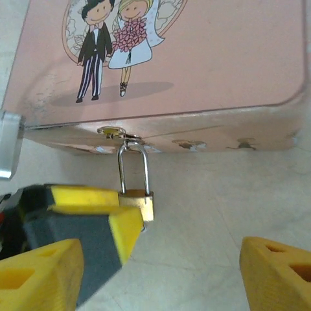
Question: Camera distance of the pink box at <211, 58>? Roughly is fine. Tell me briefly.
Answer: Somewhere near 15 centimetres.

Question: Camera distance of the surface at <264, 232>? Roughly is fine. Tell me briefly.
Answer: Somewhere near 19 centimetres.

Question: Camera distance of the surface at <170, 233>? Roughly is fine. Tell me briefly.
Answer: Somewhere near 22 centimetres.

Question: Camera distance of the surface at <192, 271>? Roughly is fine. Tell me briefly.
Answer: Somewhere near 21 centimetres.

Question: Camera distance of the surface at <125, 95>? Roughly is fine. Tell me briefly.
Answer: Somewhere near 17 centimetres.

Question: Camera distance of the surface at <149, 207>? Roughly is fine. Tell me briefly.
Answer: Somewhere near 22 centimetres.

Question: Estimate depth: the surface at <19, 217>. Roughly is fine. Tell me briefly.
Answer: That's 16 centimetres.

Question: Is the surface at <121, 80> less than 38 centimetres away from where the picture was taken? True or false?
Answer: True.

